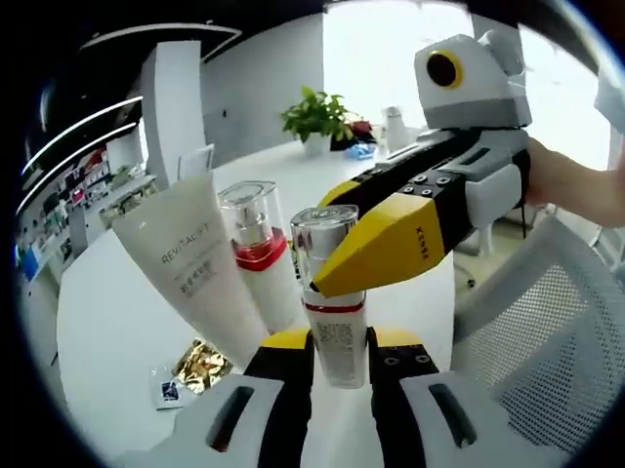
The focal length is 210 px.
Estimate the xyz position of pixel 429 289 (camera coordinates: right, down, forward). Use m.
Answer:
(0.131, 0.067, 0.253)

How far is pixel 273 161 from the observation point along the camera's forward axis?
3.162 feet

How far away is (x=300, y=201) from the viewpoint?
1.664ft

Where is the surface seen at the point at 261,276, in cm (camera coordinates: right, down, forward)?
(-4.6, 2.4, 12.6)

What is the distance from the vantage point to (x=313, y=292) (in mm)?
84

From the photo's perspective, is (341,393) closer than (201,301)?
No

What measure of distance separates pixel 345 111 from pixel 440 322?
1.008m

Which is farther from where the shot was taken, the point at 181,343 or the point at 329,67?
the point at 329,67

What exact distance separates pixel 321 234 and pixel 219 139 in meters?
3.422

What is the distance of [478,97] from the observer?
0.239 ft

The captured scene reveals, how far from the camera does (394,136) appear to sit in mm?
811

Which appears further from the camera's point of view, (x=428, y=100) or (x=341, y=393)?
(x=341, y=393)

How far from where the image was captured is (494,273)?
18.0 centimetres

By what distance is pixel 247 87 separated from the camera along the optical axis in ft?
6.744

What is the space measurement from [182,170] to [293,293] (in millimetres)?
1130

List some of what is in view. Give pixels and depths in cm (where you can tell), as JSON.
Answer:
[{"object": "white table", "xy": [127, 322]}, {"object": "tube", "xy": [201, 268], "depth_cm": 9.0}]

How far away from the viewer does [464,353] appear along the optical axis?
175 mm

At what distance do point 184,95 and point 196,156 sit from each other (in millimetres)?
1705
